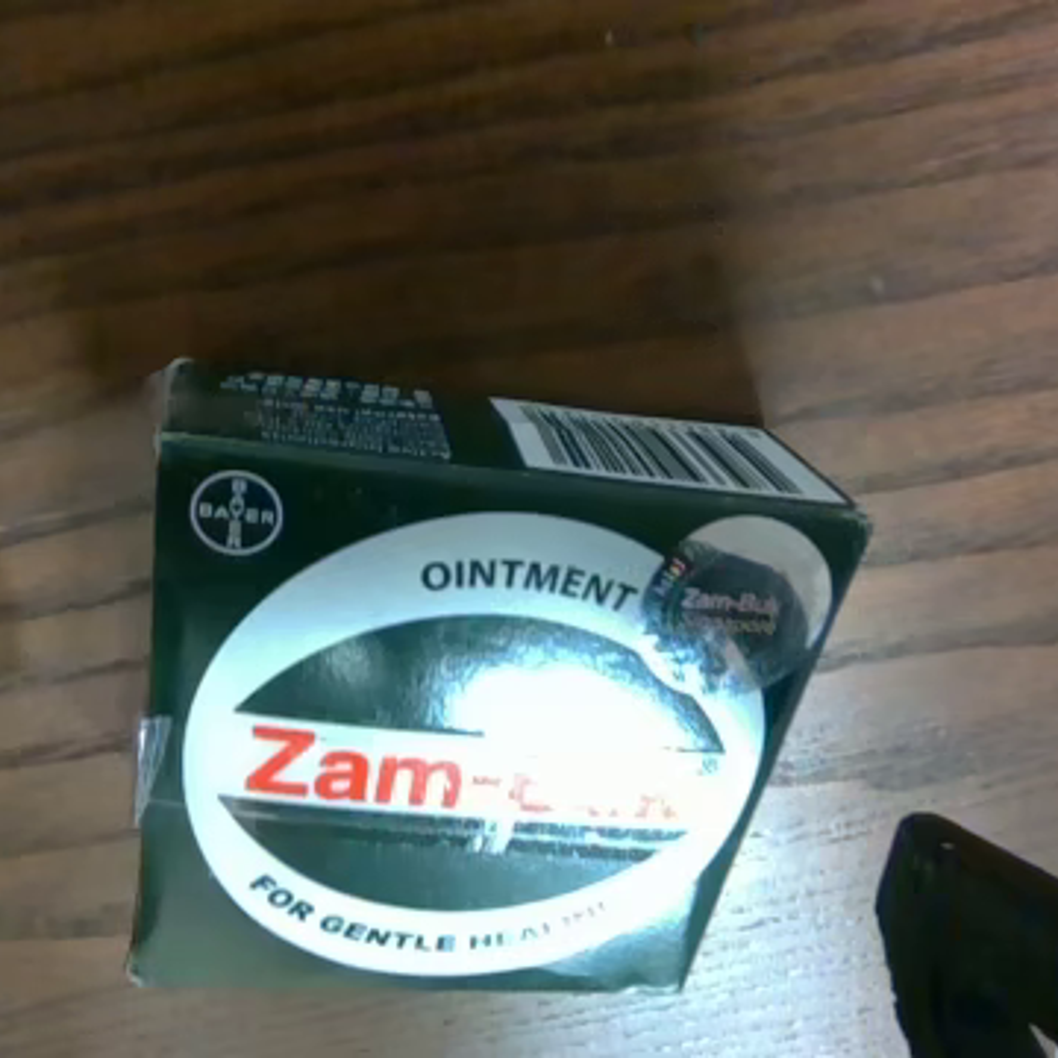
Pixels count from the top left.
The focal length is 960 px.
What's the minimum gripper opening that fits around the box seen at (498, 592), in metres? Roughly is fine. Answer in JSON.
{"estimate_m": 0.06}

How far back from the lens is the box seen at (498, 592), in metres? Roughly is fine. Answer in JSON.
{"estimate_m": 0.08}

